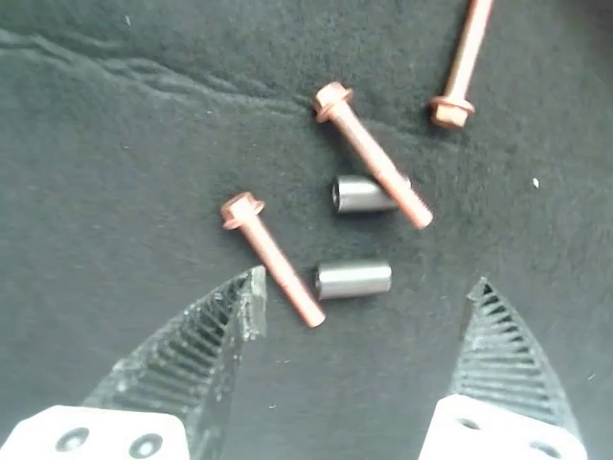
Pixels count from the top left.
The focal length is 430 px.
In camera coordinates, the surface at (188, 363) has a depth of 93 mm.
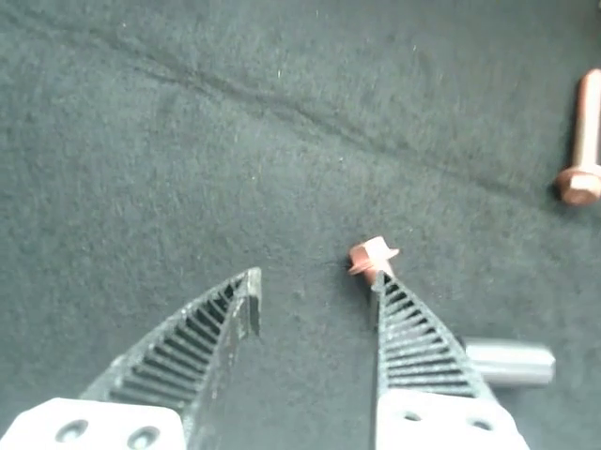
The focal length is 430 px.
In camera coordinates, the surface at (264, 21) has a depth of 207 mm.
